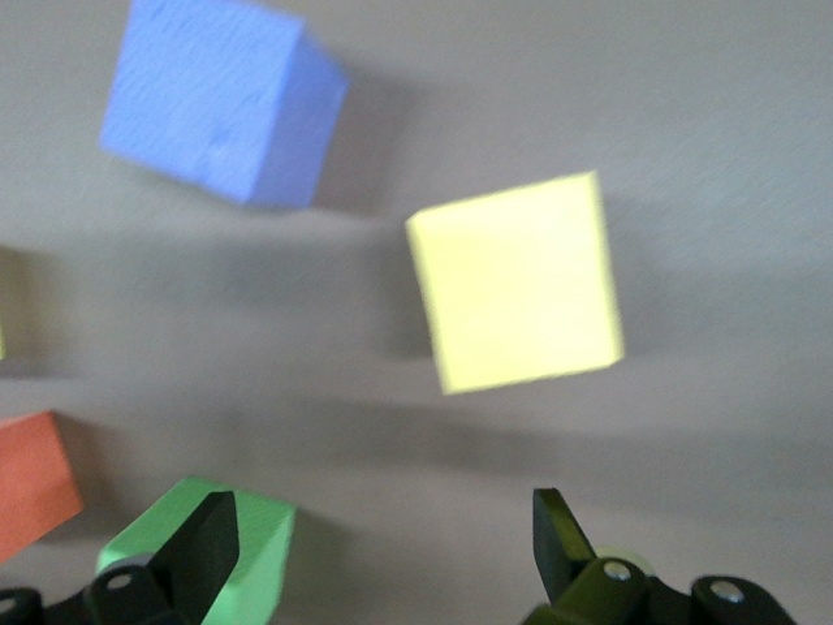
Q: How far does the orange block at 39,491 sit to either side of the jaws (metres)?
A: Left 0.181 m
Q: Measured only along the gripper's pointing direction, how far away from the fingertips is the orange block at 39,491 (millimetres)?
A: 87 mm
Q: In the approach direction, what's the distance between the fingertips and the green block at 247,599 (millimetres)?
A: 43 mm
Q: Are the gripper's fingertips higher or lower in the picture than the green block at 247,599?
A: Higher
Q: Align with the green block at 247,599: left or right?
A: Left
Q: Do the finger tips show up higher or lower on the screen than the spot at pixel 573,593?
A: Higher
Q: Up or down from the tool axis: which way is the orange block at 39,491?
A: Down
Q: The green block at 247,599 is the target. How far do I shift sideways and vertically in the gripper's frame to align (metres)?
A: Left 0.062 m, down 0.068 m
